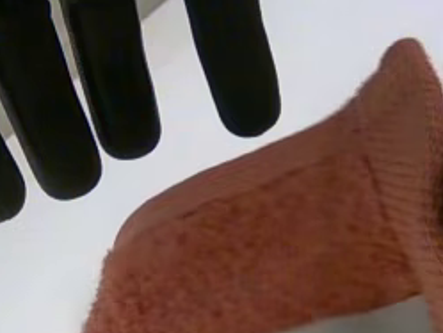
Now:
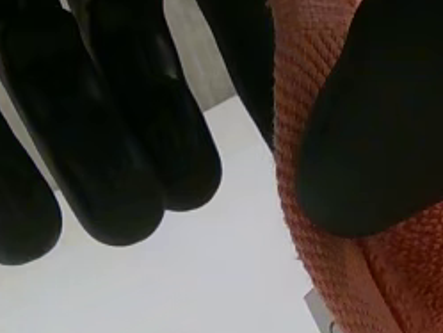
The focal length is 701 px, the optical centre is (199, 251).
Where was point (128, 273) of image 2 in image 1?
[117, 184]
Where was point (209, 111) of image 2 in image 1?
out of view
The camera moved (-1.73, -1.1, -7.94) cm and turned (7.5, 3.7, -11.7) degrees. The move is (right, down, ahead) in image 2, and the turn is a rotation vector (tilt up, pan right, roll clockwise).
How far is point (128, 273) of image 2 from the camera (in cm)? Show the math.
In image 1: (117, 184)
Lens distortion: small
Without the rotation = (117, 184) rotated by (-7.5, -3.7, 11.7) degrees = (78, 255)
Shift in x = 78 - 128 = -50 px
Pixels from centre = 78 - 199 = -121 px
Depth = (focal length × move right - pixels from centre × move ahead) / shift = (701 × (-1.73) - (-121) × (-7.94)) / (-50) = (-1212.73 - 960.74) / (-50) = -2173.47 / (-50) = 43.5 cm
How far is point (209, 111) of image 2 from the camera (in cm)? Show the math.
In image 1: out of view, so can't triangulate
Depth by eye ≈ 70.1 cm
